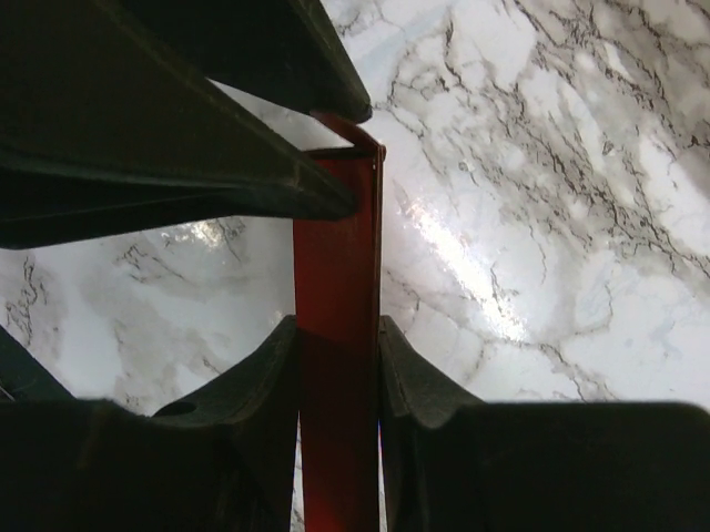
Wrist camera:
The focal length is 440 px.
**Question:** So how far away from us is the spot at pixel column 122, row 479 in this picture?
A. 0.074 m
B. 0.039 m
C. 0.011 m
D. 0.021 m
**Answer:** B

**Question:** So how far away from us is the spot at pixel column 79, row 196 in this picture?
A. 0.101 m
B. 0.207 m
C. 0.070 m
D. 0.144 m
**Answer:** C

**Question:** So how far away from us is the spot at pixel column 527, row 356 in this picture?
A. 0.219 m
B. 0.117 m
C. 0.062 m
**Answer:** A

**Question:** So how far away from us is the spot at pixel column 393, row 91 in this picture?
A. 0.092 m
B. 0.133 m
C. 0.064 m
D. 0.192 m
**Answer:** D

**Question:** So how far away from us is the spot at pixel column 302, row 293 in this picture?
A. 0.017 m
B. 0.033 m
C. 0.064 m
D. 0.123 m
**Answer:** D

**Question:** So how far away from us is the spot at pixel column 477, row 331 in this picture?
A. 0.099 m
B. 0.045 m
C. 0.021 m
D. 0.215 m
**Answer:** D

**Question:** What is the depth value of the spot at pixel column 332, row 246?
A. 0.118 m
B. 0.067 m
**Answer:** A

